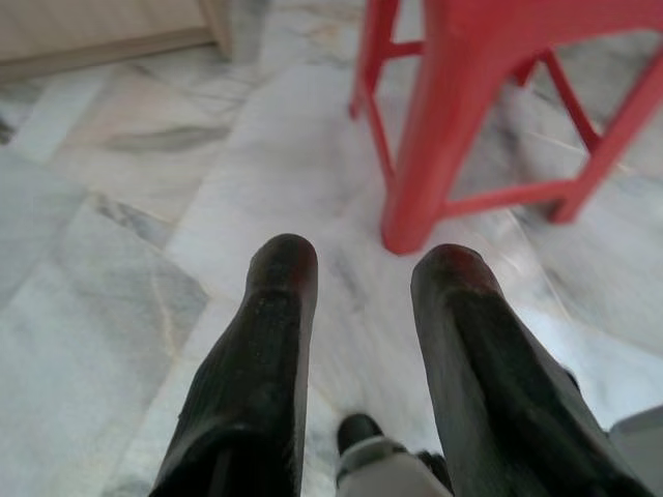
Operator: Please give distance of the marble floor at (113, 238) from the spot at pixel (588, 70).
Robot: ~98.7 centimeters
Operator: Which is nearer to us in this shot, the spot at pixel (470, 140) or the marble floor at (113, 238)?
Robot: the spot at pixel (470, 140)
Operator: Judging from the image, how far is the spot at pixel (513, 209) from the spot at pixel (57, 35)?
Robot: ~90.3 centimeters
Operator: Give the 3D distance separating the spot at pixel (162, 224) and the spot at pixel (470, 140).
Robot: ~56.3 centimeters
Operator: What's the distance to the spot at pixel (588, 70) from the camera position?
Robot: ~85.2 centimeters
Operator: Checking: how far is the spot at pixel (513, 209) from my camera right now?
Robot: ~73.5 centimeters
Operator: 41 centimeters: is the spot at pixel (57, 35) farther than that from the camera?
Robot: yes
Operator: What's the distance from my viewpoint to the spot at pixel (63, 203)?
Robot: ~80.7 centimeters
